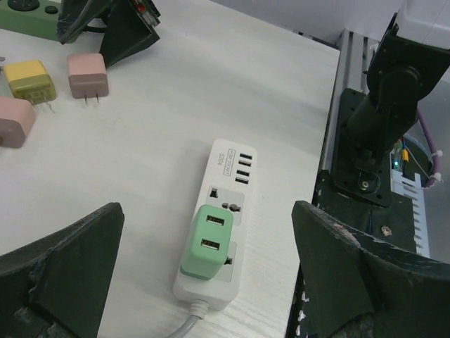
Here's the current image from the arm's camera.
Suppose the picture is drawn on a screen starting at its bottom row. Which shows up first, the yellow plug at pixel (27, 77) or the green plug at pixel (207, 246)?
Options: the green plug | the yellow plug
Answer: the green plug
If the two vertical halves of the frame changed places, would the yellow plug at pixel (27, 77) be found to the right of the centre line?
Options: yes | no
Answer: yes
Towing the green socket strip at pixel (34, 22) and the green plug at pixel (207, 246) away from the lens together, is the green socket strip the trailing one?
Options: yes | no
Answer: no
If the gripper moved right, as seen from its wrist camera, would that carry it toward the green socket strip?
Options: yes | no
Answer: no
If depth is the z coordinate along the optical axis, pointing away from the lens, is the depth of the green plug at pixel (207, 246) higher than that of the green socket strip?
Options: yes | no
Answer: no
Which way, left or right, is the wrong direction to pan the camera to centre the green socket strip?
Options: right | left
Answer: right
